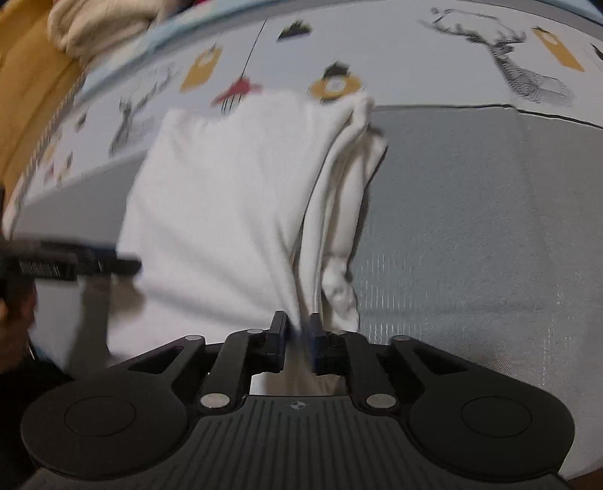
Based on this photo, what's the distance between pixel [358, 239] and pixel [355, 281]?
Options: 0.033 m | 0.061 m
0.033 m
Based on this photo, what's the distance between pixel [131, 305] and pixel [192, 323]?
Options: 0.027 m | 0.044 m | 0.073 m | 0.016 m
0.073 m
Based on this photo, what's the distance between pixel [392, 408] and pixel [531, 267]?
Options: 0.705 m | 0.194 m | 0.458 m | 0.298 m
0.194 m
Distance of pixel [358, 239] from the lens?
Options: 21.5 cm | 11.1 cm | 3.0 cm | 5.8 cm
21.5 cm
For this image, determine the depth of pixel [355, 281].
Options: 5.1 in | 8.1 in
8.1 in
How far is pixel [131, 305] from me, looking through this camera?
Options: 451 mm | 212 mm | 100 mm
212 mm
